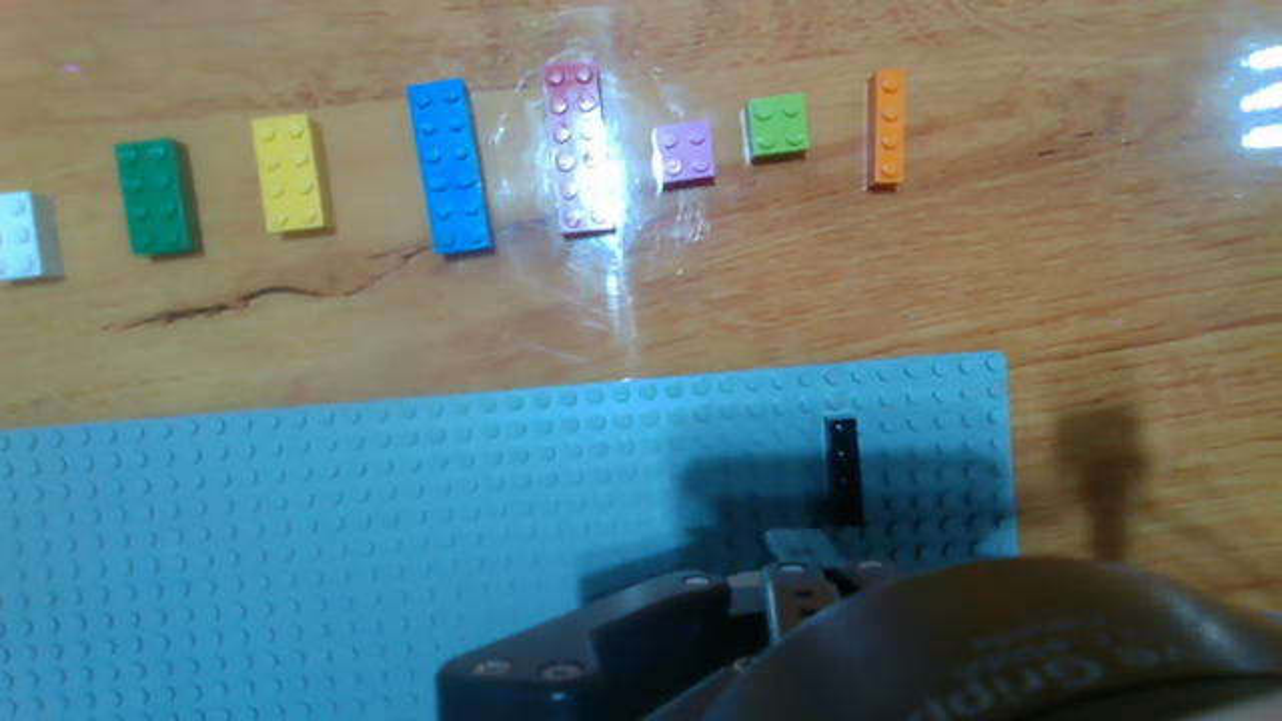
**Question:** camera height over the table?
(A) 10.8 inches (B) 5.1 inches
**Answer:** (A)

